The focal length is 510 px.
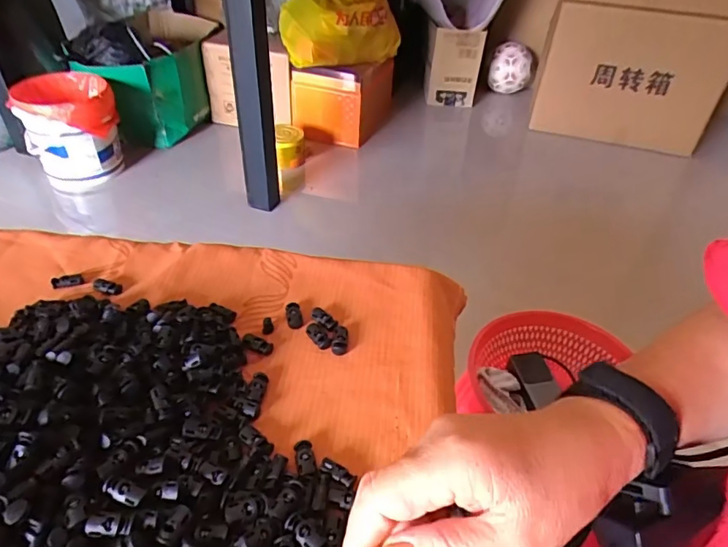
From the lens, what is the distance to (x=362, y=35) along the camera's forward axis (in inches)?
63.31

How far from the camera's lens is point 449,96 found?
2.189 m

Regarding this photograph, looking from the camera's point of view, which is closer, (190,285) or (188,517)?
(188,517)

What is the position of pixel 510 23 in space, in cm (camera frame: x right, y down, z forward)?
(72.8, -124.0, 252.7)

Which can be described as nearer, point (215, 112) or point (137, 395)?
point (137, 395)

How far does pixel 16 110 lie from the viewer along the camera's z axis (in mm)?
1361

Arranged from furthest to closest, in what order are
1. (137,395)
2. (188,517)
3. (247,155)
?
(247,155) > (137,395) > (188,517)

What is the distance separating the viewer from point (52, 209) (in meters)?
1.570

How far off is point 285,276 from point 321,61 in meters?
1.291

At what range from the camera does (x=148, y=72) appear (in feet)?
5.013

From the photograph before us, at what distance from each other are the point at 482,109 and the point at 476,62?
257 mm

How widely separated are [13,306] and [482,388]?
0.588 metres

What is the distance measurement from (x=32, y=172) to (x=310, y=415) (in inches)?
59.99

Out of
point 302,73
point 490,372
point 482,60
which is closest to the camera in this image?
point 490,372

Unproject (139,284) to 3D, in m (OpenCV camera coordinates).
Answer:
(-0.220, 0.011, 0.499)

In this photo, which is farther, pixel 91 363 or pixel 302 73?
pixel 302 73

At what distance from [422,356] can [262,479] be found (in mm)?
175

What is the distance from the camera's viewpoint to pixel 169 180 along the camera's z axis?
5.700ft

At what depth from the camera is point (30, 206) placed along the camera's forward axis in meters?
1.587

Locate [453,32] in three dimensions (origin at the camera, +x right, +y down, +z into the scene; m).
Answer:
(0.358, -0.962, 2.032)

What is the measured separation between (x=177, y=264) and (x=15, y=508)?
27.2 centimetres

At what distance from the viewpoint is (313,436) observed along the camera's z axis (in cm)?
38.7

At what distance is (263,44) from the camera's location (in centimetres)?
112.8
